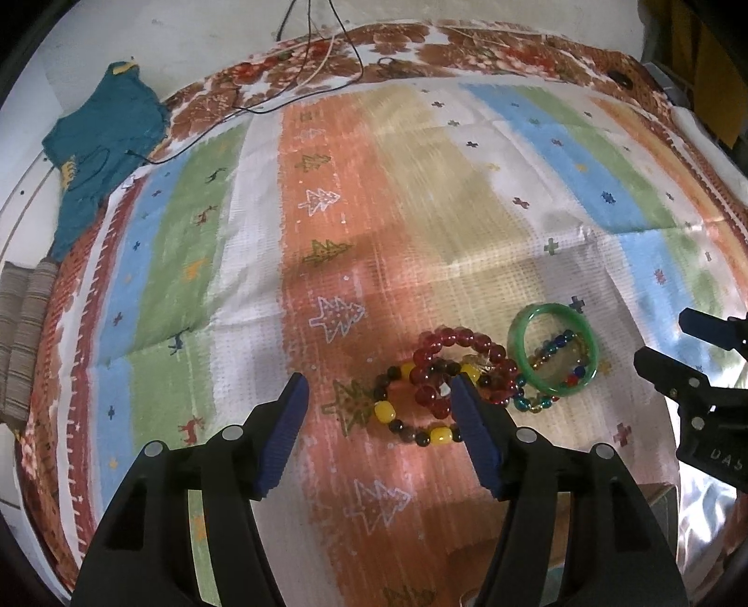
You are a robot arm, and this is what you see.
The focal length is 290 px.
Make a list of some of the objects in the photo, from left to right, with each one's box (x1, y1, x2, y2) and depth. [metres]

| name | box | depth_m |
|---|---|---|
| multicolored bead bracelet | [373, 327, 525, 446] | 0.183 |
| black and yellow bracelet | [373, 359, 462, 447] | 0.174 |
| green jade bangle | [508, 303, 599, 397] | 0.188 |
| multicolored bead bracelet | [509, 303, 599, 412] | 0.184 |

